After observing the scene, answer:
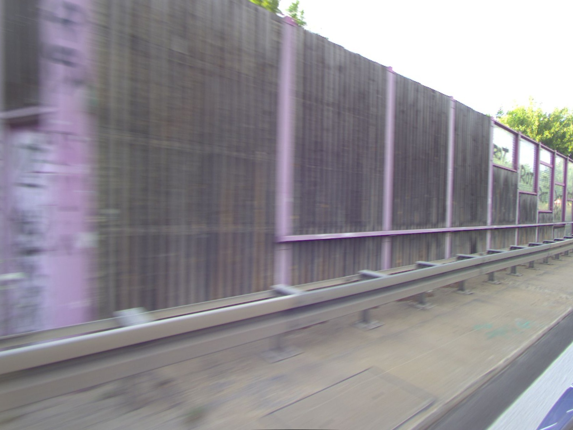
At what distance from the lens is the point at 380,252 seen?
515 cm

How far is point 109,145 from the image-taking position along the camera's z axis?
108 inches

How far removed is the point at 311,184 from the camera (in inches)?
167

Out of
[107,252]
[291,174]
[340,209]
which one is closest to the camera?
[107,252]

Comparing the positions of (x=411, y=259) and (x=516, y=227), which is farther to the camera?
(x=516, y=227)

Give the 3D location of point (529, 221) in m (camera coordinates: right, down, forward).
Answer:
(6.74, 0.19, 9.67)

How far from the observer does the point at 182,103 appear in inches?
124

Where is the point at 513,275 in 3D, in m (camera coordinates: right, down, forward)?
(4.78, 1.23, 7.36)

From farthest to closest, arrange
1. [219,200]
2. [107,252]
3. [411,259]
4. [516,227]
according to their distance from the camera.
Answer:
[516,227] → [411,259] → [219,200] → [107,252]

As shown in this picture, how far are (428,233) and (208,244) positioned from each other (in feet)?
13.5

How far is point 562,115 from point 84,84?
94.5 ft

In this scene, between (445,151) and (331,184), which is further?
(445,151)

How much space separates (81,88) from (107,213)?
0.90 m

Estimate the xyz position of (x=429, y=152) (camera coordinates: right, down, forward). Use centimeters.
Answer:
(244, -102, 598)

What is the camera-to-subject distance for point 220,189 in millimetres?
3459

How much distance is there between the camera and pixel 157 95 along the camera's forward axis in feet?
9.92

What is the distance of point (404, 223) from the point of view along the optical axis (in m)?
5.55

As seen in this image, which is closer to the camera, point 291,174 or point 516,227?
point 291,174

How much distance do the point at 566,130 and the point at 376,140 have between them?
24.6m

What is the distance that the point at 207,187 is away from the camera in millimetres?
3338

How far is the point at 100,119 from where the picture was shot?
2.73 meters

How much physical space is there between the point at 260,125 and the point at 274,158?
1.20 feet

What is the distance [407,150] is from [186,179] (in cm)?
367
